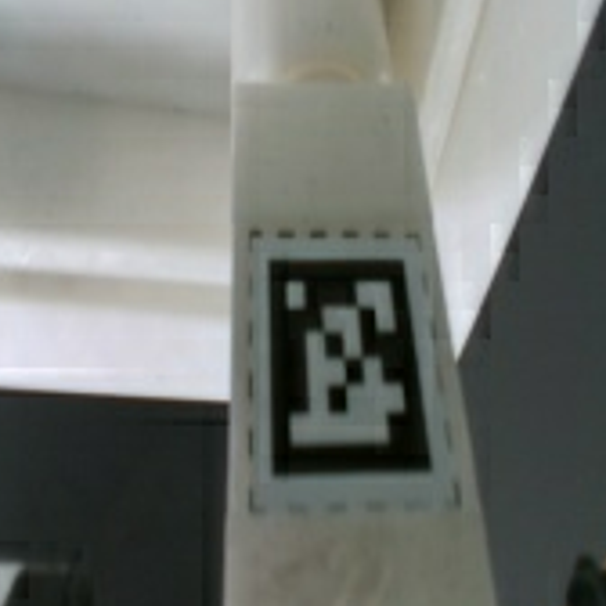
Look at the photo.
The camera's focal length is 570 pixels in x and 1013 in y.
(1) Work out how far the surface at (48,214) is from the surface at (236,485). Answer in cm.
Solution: About 7.3 centimeters
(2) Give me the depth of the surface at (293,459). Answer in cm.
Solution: About 7.3 centimeters
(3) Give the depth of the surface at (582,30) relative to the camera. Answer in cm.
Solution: About 10.6 centimeters
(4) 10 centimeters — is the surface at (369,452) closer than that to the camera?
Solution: Yes
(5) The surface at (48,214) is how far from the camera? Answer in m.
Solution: About 0.122 meters
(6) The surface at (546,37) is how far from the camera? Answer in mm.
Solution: About 106 millimeters
